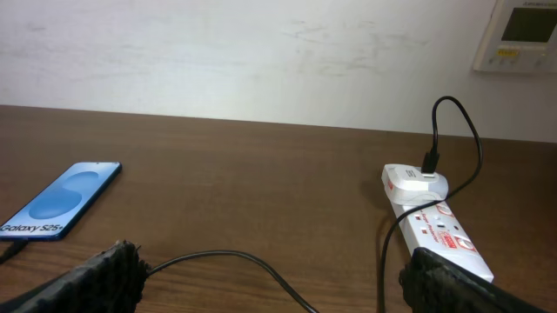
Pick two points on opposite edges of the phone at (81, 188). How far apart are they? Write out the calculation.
Actual span ≈ 15.6 cm
Endpoints: (23, 239), (113, 161)
Span in the image = √((113 - 23)² + (239 - 161)²) = 119 px
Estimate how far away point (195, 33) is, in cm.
54.9
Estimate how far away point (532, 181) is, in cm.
46.6
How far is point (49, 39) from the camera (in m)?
0.58
